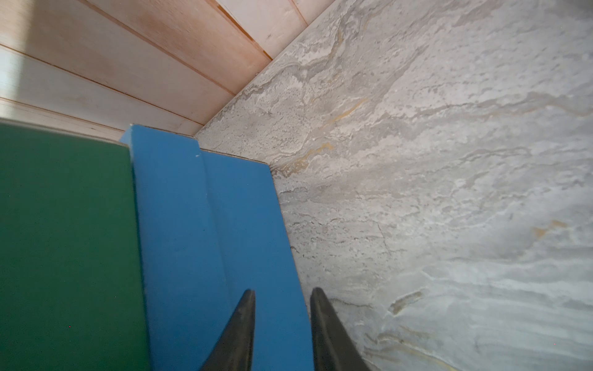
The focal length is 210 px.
Tell me the distance from the viewpoint to point [145, 349]. 83mm
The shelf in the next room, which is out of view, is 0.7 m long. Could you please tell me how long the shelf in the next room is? The shelf in the next room is 0.7 m long.
Which is further off, point [262, 301] or point [138, 76]? Point [138, 76]
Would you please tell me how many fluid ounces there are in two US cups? There are 16 US fluid ounces in two US cups.
hey which is further back, point [261, 113] or the blue box at [192, 240] Point [261, 113]
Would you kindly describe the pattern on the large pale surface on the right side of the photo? It has a marble-like pattern of wavy grey veins with a few brownish patches.
From the camera's point of view, which is nearer: point [91, 343] or point [164, 170]? Point [91, 343]
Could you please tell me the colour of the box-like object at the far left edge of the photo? Dark green
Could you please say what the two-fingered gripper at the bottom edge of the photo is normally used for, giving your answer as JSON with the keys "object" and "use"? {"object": "two-fingered gripper", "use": "grasping and holding objects"}
